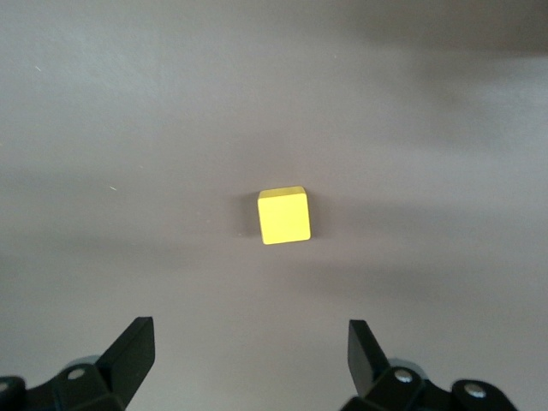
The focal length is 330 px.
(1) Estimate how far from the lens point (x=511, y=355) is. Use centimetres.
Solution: 43 cm.
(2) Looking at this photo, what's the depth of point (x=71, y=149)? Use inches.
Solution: 15 in.
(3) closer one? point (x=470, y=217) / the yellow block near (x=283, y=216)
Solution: The yellow block near (x=283, y=216).
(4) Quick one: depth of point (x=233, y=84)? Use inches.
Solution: 14 in.
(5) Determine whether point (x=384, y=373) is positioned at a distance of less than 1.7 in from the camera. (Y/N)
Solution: N.
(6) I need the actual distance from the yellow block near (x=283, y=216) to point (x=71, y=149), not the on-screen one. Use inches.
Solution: 10 in.
